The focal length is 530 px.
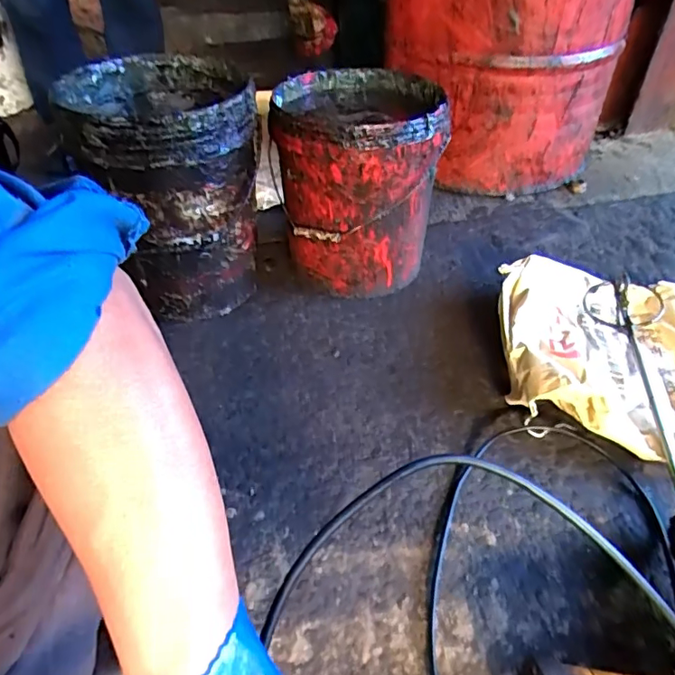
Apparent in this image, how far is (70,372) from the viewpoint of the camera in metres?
0.23

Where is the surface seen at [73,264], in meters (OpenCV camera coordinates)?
(-0.112, -0.031, 0.227)

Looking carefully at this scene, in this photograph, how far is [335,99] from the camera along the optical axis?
1.05 m

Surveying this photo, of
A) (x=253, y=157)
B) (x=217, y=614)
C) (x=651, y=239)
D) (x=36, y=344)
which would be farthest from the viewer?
(x=651, y=239)

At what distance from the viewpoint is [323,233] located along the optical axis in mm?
955

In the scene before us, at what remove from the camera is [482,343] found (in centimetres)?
91.0

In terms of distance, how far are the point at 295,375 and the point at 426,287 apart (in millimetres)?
367

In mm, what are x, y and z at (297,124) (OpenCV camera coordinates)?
(-62, -335, 837)

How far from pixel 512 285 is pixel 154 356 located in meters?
0.82

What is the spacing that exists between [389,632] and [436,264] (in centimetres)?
73.1

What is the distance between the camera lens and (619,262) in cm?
115.0

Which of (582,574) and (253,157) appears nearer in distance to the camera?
(582,574)

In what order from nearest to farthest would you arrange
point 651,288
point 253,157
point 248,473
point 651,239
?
point 248,473 < point 253,157 < point 651,288 < point 651,239

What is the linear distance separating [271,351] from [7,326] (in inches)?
28.71

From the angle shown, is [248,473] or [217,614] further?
[248,473]

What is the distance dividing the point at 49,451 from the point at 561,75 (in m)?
1.29

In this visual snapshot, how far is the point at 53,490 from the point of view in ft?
0.78

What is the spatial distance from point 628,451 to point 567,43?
0.88 metres

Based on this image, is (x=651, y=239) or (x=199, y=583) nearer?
(x=199, y=583)

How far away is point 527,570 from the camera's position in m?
0.65

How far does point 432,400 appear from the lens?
0.88 meters

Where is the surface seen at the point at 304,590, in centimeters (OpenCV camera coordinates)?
(-3.9, 29.7, 62.8)

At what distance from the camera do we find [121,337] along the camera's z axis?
0.24m
